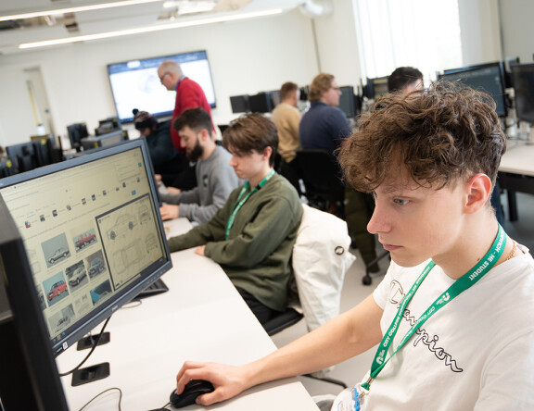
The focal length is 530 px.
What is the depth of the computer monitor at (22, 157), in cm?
443.0
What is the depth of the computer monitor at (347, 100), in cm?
599.6
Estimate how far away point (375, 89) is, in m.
5.45
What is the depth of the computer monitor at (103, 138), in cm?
350.2
